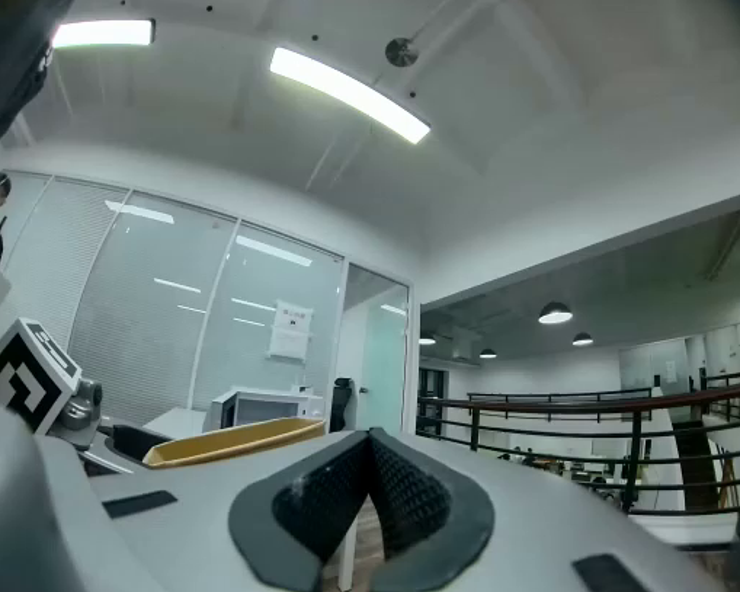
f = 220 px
The microwave at (260, 410) has a depth from the camera of eighty-six centimetres.
Given the surface at (563, 275) and the surface at (406, 147), the farther one from the lens is the surface at (563, 275).
The surface at (474, 351) is at a depth of five hundred fifty-one centimetres.
The segment joining the microwave at (260, 410) and the surface at (397, 325) has a length of one hundred ninety-five centimetres.
Between the surface at (281, 293) and the surface at (397, 325), the one closer to the camera is the surface at (281, 293).
The distance between the camera and the surface at (345, 150) comes out to two hundred twenty-seven centimetres.
From where the picture was taken, the surface at (355, 208) is about two hundred fifty-eight centimetres away.
